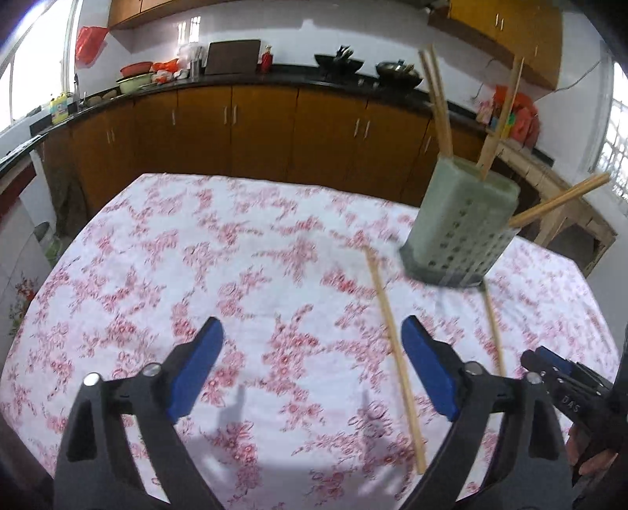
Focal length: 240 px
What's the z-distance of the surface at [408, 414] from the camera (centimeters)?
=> Around 16.0 cm.
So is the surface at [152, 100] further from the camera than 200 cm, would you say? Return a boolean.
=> False
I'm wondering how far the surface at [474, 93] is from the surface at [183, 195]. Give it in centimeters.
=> Around 219.6 cm.
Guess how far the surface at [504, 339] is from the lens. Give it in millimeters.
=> Around 222 mm.
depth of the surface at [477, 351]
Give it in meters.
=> Around 0.209 m.
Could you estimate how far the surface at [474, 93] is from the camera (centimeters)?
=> Around 130.2 cm.
